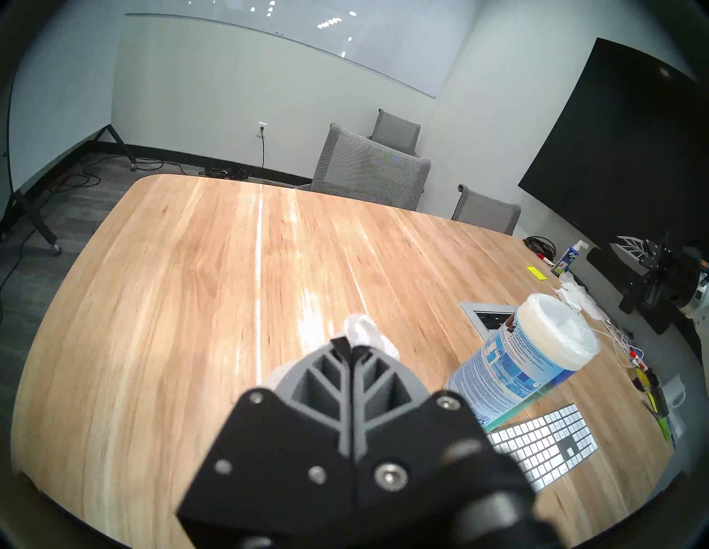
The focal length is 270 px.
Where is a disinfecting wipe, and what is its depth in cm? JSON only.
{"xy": [547, 342], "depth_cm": 27.5}
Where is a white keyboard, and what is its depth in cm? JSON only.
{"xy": [547, 445], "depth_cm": 39.2}
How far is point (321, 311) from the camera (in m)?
0.473
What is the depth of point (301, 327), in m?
0.431
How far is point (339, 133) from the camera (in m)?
1.012
